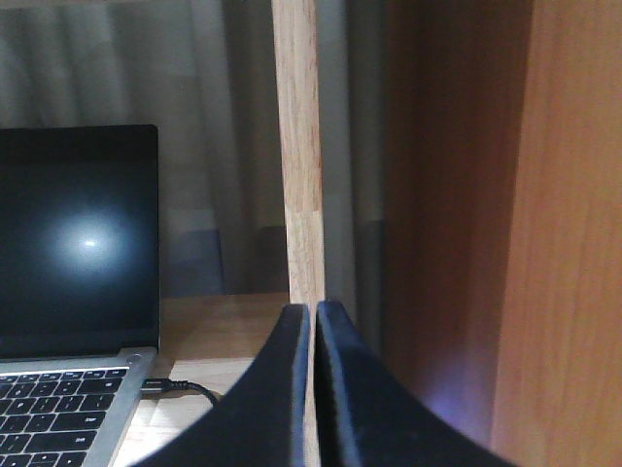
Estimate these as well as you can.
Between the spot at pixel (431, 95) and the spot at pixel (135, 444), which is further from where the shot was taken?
the spot at pixel (431, 95)
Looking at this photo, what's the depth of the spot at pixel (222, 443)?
approx. 2.4 inches
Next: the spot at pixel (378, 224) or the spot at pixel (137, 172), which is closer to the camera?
the spot at pixel (137, 172)
